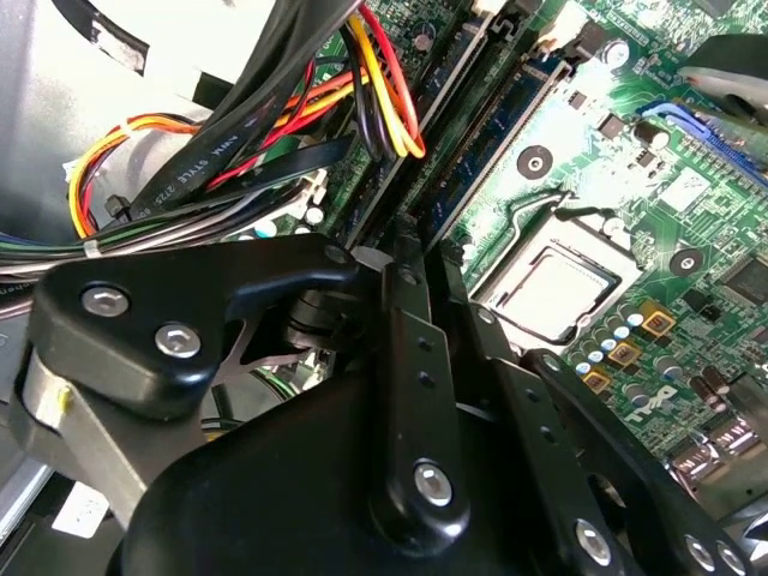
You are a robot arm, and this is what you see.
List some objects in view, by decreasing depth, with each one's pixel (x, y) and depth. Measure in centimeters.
green motherboard: [697, 227]; 17.1 cm
green motherboard: [414, 28]; 13.7 cm
yellow and red wire: [399, 111]; 9.2 cm
black cable bundle: [294, 30]; 8.2 cm

